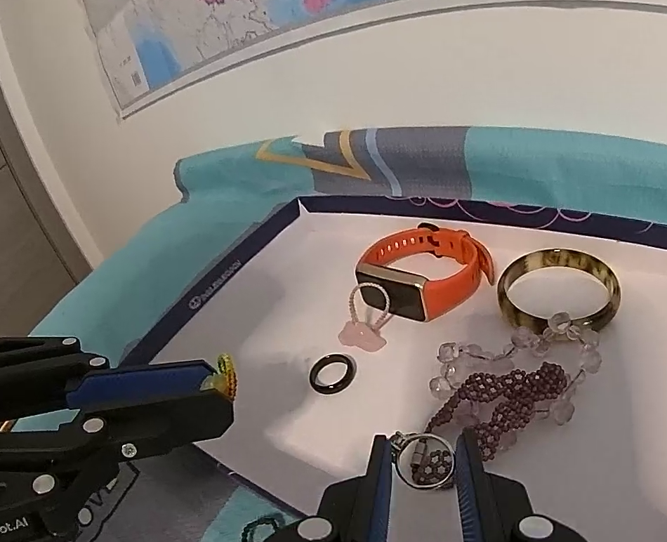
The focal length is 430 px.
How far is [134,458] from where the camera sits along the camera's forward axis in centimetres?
11.6

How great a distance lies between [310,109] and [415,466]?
0.348 metres

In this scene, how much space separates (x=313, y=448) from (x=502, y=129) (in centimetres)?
24.5

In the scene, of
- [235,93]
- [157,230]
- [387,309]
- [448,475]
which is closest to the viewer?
[448,475]

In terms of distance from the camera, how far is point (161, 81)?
20.94 inches

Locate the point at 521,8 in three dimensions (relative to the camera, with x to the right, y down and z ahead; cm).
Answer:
(11.0, -18.0, 22.7)

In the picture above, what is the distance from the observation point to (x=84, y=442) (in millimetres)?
101

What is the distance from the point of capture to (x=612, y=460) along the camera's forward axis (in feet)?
0.386

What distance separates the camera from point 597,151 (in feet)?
0.768

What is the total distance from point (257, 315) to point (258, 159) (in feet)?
0.814

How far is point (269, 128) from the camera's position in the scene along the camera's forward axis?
455mm

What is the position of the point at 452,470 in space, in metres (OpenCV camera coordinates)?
(0.041, 0.070, 0.136)

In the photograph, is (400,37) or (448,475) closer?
(448,475)

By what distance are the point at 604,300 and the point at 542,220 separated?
0.183 ft

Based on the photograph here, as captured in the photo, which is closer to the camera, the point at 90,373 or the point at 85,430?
the point at 85,430

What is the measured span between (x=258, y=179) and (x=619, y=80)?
369 mm

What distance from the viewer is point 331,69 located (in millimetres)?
358

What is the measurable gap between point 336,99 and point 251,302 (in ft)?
0.692

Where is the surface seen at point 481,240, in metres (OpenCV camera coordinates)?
(0.083, -0.019, 0.235)

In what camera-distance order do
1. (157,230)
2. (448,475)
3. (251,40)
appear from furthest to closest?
(157,230)
(251,40)
(448,475)

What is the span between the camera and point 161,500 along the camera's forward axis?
178 mm

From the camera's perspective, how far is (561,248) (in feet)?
0.670

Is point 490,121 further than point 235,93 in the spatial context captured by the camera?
No
